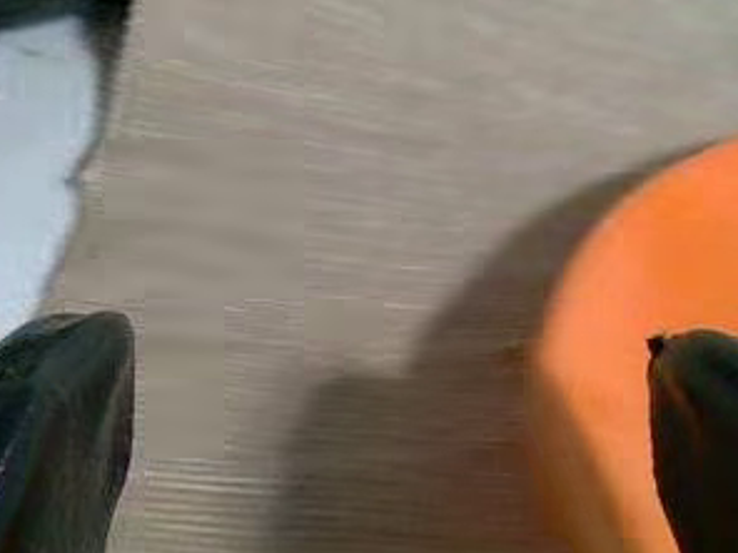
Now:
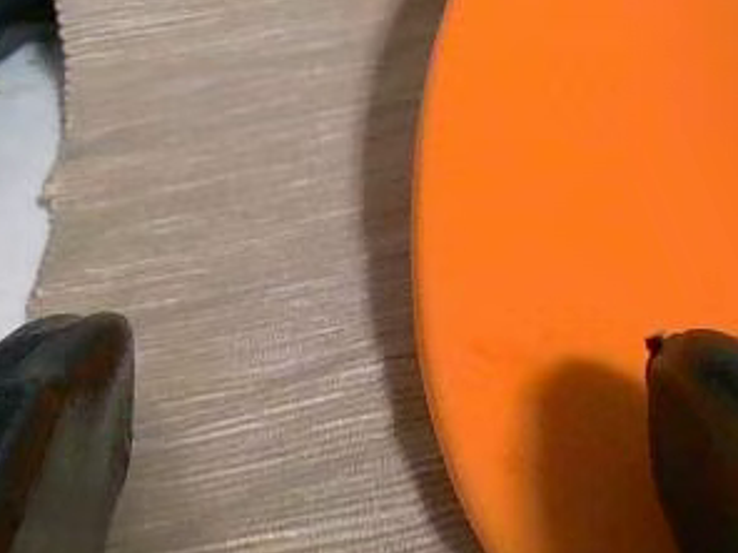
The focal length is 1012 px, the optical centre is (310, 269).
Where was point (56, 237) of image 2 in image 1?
[82, 224]
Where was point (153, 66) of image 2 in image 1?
[212, 89]
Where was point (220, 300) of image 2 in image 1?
[255, 342]
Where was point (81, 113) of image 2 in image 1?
[128, 108]
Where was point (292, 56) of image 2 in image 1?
[350, 129]
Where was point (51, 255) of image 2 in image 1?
[74, 240]
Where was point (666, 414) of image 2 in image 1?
on the gripper
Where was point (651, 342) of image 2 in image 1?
on the gripper
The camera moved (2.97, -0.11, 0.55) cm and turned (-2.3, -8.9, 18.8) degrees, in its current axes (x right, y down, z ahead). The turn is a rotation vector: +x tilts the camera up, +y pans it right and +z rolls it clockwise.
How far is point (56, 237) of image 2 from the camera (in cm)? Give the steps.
Match in image 1: (82, 224)
Lens distortion: small
Without the rotation = (82, 224) rotated by (2.3, 8.9, -18.8) degrees = (231, 234)
Disparity in x = 231 − 56 = 175 px
Pixels from centre = 231 − 310 = -79 px
Depth = (focal length × move right − pixels from centre × move ahead) / disparity = (1012 × 2.97 − (-79) × 0.55) / 175 = (3005.64 − (-43.45)) / 175 = 3049.09 / 175 = 17.4 cm
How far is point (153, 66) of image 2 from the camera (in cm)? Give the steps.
Match in image 1: (212, 89)
Lens distortion: small
Without the rotation = (212, 89) rotated by (2.3, 8.9, -18.8) degrees = (307, 65)
Disparity in x = 307 − 153 = 154 px
Pixels from centre = 307 − 310 = -3 px
Depth = (focal length × move right − pixels from centre × move ahead) / disparity = (1012 × 2.97 − (-3) × 0.55) / 154 = (3005.64 − (-1.65)) / 154 = 3007.29 / 154 = 19.5 cm
